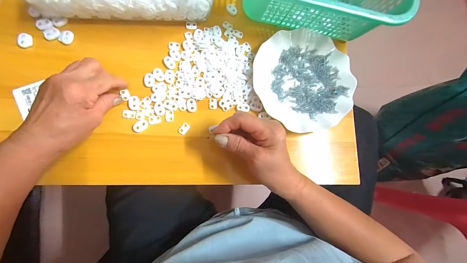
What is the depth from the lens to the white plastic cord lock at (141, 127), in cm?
31.3
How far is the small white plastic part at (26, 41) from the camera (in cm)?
30.8
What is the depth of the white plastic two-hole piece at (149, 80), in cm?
32.5
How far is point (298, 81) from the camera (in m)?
0.342
